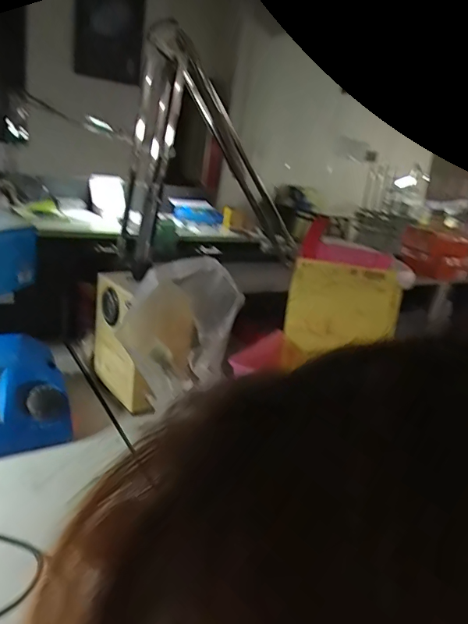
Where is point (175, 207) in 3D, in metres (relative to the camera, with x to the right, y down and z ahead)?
(-0.298, -0.532, 2.301)

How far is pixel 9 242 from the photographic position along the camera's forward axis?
0.543 metres

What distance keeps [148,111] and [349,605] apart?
0.645 meters

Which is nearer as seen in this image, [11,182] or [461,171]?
[461,171]

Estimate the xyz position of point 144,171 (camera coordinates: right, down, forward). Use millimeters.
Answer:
(-139, -219, 707)

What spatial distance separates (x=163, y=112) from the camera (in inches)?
27.29

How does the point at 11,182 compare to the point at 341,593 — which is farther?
the point at 11,182

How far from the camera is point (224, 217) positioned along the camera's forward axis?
2409 millimetres

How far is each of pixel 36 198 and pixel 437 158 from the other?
154.9cm

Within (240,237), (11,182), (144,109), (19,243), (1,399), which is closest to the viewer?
(1,399)

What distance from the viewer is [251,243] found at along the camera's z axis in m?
2.223

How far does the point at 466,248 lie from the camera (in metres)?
1.120

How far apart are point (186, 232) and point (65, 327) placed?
1147 millimetres

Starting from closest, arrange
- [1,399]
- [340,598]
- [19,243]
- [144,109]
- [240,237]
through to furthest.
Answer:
1. [340,598]
2. [1,399]
3. [19,243]
4. [144,109]
5. [240,237]

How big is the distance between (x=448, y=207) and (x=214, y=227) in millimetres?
1234

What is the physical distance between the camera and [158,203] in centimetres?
67.4

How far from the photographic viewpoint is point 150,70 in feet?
2.114

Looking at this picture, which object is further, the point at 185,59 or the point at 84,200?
the point at 84,200

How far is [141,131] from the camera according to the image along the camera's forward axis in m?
0.665

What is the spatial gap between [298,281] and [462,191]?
0.826 m

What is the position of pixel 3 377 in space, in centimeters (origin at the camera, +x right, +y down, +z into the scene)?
(-26.1, 7.5, 51.4)

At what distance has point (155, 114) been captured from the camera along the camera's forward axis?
68.3cm

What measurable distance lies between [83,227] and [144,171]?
129.0cm
